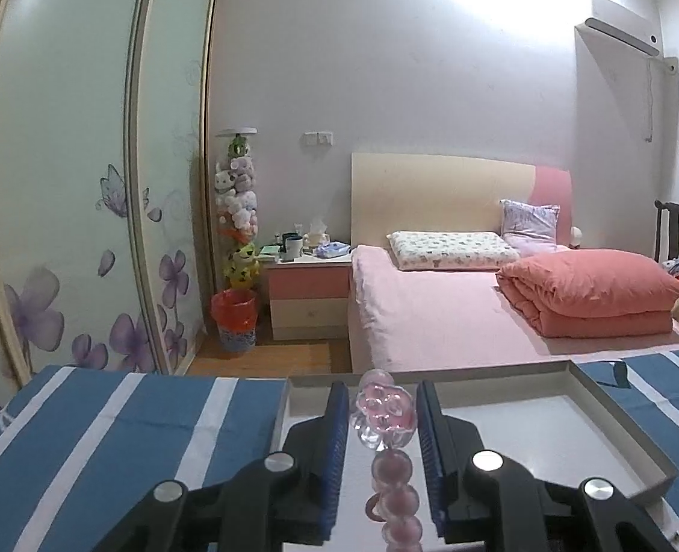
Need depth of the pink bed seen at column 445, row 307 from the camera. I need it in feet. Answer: 4.5 ft
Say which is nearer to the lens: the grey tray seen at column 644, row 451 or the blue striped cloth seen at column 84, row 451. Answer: the grey tray
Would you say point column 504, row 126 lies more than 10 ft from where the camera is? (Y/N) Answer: N
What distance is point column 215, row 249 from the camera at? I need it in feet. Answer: 7.1 ft
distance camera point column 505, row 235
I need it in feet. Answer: 6.8 ft
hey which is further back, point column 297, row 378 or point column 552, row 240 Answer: point column 552, row 240
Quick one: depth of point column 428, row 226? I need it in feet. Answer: 7.1 ft
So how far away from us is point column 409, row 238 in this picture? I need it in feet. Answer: 6.6 ft
